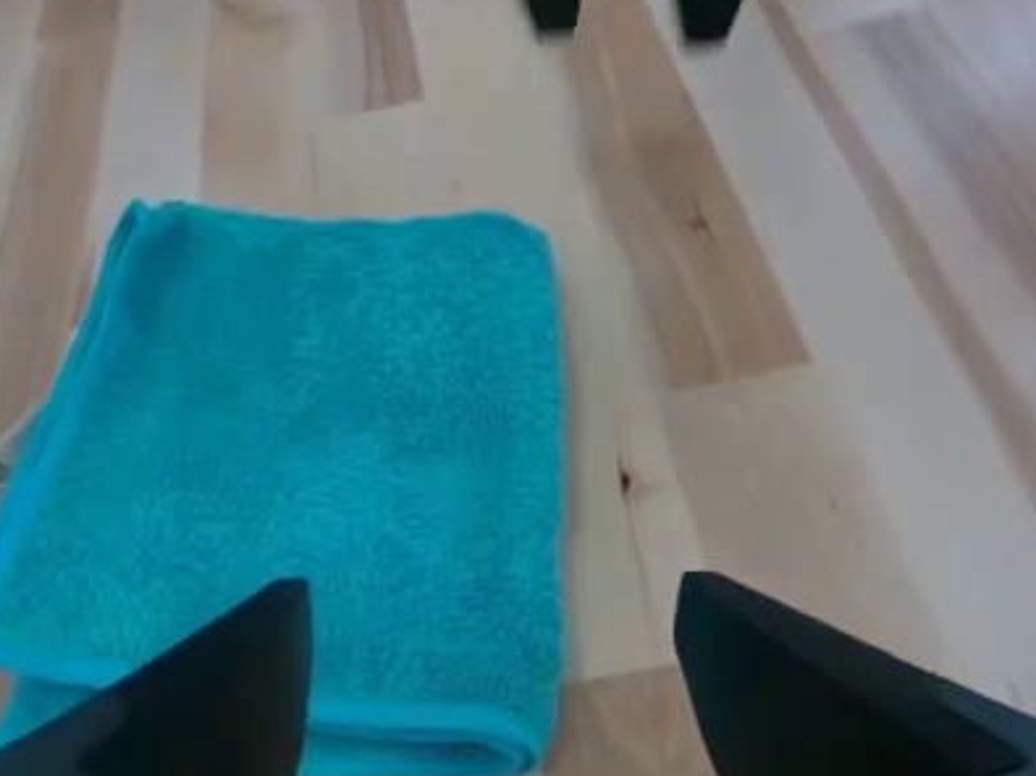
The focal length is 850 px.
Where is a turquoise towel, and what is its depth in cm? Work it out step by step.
Pixel: (295, 428)
Edge pixels: (9, 486), (560, 504)
Size in pixels = sqrt((560 - 9)**2 + (504 - 486)**2) = 551 px
True size ~ 16.2 cm
Depth = focal length * true size / size in pixels = 850 * 16.2 / 551 = 25.0 cm
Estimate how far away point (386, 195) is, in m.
0.302
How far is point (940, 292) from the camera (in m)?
0.238
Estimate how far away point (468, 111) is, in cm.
31.8
